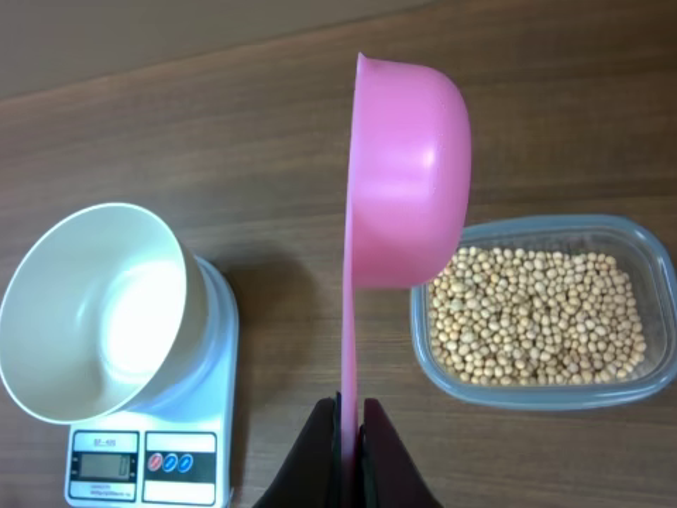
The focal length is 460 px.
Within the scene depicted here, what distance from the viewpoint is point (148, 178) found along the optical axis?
0.508 m

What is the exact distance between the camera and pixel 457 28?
1.515ft

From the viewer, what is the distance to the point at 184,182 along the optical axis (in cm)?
49.3

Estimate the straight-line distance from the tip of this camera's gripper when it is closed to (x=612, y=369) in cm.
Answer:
26.3

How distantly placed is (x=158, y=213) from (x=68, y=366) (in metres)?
0.175

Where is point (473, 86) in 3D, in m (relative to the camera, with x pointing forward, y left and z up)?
(0.434, -0.130, 0.161)

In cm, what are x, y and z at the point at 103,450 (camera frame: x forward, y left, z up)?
(39.2, 20.0, -16.8)

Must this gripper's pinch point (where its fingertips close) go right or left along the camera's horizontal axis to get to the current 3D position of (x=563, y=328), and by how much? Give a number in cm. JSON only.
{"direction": "right", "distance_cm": 14.9}

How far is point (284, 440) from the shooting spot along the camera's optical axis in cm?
37.3

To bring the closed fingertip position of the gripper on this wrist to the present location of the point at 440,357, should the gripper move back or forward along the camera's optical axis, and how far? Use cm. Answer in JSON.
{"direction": "forward", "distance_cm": 20.6}

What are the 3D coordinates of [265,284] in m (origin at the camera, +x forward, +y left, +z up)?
(0.425, 0.067, -0.028)

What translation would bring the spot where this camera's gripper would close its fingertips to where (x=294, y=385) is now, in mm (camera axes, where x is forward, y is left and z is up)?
(290, 40, -76)

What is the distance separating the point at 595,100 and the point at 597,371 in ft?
0.799

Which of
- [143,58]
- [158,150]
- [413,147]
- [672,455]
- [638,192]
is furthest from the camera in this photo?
[143,58]

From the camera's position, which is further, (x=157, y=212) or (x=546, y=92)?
(x=157, y=212)

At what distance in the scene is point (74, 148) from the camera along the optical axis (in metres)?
0.558

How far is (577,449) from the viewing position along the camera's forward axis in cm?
31.4

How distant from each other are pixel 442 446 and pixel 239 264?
0.789ft

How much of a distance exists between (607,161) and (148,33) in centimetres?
49.8

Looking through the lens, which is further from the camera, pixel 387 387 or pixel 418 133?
pixel 387 387

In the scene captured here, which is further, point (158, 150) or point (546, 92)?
point (158, 150)

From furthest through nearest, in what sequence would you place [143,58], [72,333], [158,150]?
[143,58] → [158,150] → [72,333]

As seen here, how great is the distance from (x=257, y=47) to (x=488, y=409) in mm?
454

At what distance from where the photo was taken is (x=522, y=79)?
0.422m

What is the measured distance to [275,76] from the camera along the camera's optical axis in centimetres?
50.7

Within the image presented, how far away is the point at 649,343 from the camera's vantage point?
0.281 meters

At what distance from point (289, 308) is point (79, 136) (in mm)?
368
